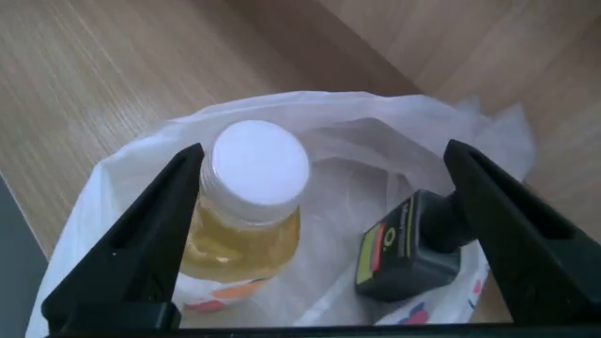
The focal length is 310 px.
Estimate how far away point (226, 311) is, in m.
0.23
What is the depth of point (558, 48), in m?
0.31
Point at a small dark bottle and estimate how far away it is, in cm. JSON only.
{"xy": [409, 256], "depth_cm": 19.2}
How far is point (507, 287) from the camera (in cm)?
8.7
